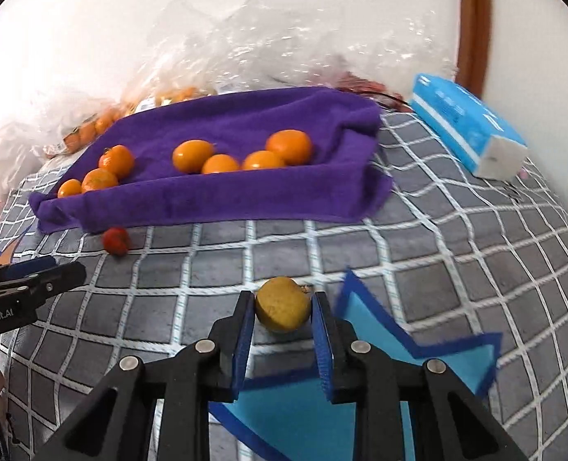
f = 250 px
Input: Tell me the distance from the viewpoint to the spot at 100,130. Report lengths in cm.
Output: Approx. 37.7 centimeters
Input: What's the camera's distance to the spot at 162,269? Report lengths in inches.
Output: Approx. 6.4 inches
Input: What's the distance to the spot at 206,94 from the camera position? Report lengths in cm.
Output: Approx. 34.5 centimeters
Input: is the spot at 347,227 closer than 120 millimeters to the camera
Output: No
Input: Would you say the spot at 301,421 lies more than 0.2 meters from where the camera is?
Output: No
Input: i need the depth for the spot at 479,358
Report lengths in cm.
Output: Approx. 9.5 centimeters
